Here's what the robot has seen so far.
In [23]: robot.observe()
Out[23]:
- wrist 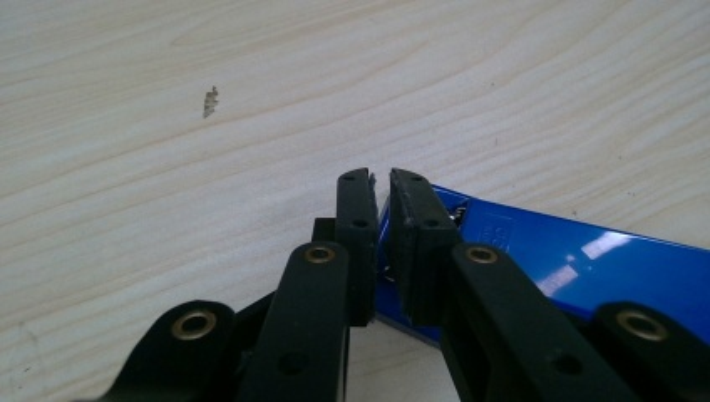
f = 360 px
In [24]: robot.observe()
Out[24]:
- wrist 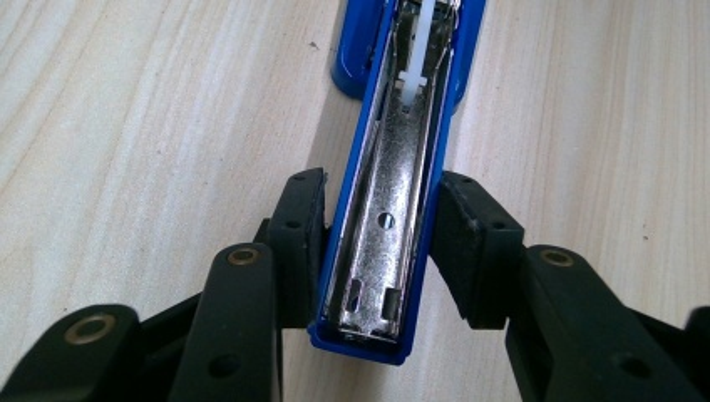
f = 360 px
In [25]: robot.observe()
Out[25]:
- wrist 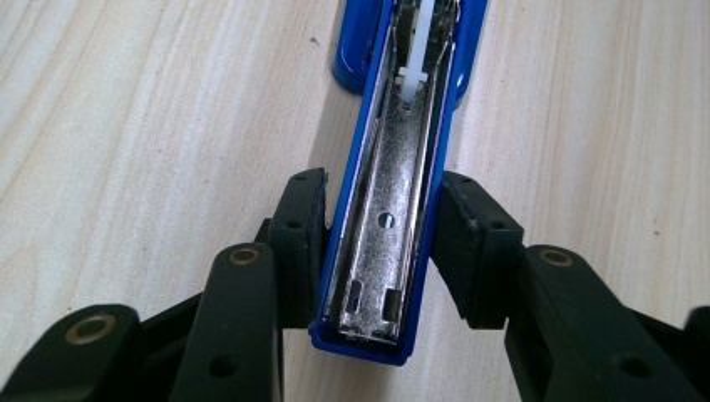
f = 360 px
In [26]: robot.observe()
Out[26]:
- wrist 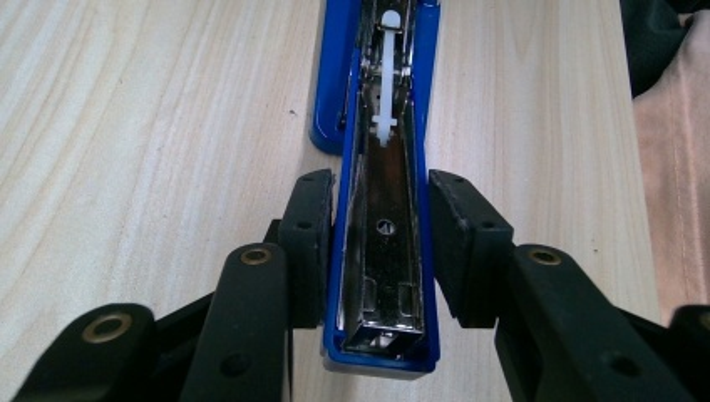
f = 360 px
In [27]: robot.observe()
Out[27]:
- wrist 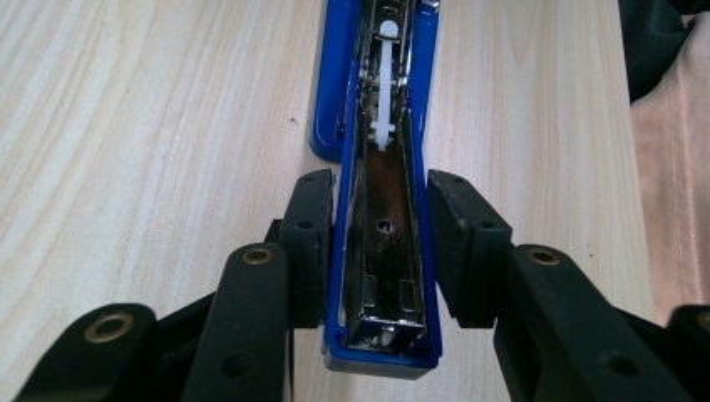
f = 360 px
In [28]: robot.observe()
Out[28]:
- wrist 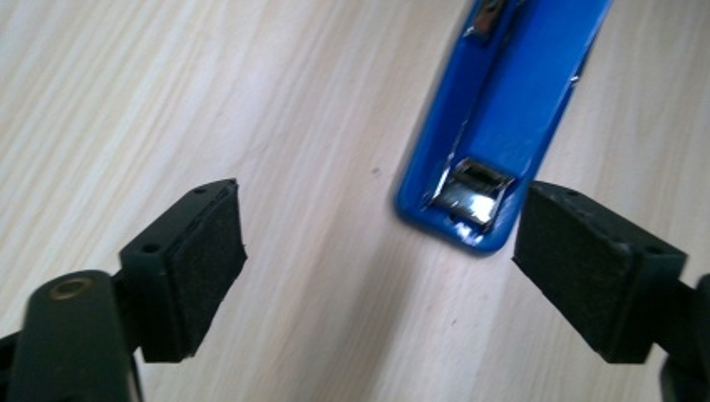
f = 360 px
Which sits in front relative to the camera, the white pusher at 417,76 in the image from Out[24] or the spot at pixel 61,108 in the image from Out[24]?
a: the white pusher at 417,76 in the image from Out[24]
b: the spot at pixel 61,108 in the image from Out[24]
a
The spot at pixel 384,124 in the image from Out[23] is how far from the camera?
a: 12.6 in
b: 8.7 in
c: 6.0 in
c
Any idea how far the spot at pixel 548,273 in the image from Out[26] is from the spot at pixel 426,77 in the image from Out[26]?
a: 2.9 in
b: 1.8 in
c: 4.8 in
c
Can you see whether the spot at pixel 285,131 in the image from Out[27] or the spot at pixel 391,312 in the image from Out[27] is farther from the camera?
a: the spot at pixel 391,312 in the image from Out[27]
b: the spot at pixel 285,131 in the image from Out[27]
b
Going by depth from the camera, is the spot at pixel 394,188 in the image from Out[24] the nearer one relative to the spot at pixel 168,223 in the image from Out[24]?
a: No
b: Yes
b
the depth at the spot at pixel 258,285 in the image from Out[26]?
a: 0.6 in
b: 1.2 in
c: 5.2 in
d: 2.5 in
d
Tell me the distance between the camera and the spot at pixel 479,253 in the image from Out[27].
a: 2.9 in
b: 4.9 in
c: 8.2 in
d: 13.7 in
a
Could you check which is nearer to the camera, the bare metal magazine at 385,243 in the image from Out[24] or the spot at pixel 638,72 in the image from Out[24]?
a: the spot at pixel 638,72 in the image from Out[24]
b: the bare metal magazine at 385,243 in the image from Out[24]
b
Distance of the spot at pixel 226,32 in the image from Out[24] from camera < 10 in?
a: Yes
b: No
a
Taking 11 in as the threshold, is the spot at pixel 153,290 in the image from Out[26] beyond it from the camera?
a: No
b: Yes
a
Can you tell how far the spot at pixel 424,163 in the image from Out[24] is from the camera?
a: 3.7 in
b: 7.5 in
a
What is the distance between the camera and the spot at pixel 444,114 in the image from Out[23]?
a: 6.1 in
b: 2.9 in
a
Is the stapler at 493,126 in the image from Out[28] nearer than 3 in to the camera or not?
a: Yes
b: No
b
